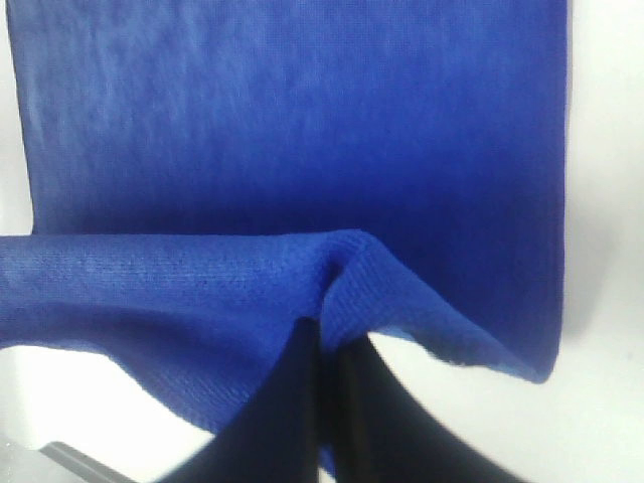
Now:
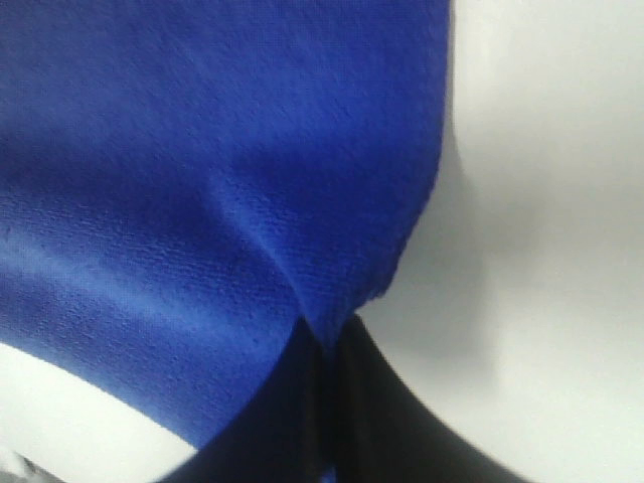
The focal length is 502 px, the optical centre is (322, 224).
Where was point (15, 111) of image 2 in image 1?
[163, 42]
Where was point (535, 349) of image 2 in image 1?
[615, 145]
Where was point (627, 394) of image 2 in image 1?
out of view
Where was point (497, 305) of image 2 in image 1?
[578, 109]
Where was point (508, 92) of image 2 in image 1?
out of view
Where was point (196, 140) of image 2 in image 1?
[315, 29]
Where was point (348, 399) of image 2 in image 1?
on the gripper
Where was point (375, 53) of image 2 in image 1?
out of view
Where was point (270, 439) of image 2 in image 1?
on the gripper
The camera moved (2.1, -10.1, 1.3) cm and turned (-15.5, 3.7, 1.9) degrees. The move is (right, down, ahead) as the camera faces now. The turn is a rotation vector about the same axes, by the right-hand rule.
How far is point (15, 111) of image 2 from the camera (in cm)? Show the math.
Same point in image 1: (163, 42)
Lens distortion: small
With the camera's turn undone = (163, 42) rotated by (15.5, -3.7, -1.9) degrees = (89, -133)
Parallax in y = -133 - 111 = -244 px
Pixels from centre = -133 - 224 = -357 px
Depth = (focal length * move down - pixels from centre * move ahead) / parallax = (502 * (-10.1) - (-357) * 1.3) / (-244) = (-5070.2 - (-464.1)) / (-244) = -4606.1 / (-244) = 18.9 cm
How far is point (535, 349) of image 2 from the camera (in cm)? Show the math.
Same point in image 1: (615, 145)
Lens distortion: small
With the camera's turn undone = (615, 145) rotated by (15.5, -3.7, -1.9) degrees = (590, -8)
Parallax in y = -8 - 349 = -357 px
Pixels from centre = -8 - 224 = -232 px
Depth = (focal length * move down - pixels from centre * move ahead) / parallax = (502 * (-10.1) - (-232) * 1.3) / (-357) = (-5070.2 - (-301.6)) / (-357) = -4768.6 / (-357) = 13.4 cm
